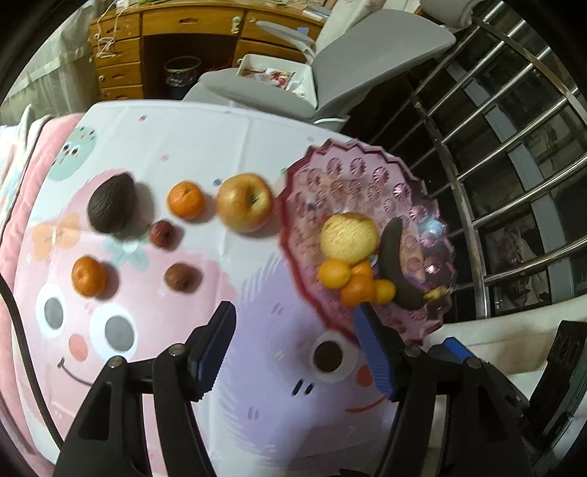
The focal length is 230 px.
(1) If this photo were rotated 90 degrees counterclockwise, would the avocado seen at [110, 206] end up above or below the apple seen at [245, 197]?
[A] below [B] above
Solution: [A]
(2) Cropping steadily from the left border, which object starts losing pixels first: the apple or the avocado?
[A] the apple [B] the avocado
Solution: [B]
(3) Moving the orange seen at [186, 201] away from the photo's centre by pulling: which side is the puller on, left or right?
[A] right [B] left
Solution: [B]
